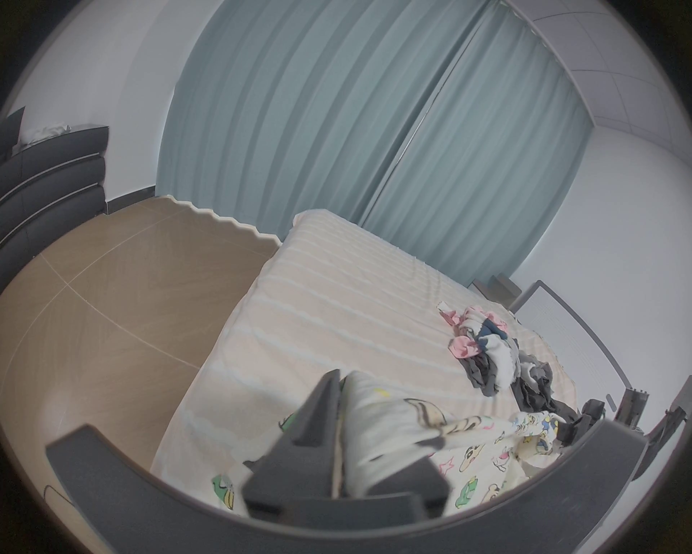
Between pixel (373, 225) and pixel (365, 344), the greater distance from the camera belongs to pixel (373, 225).
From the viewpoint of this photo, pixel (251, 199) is 47.2 in away.
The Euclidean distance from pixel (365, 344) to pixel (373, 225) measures 42.1 in.
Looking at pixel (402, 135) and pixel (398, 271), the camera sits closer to pixel (398, 271).
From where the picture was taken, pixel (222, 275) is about 33.5 in away.
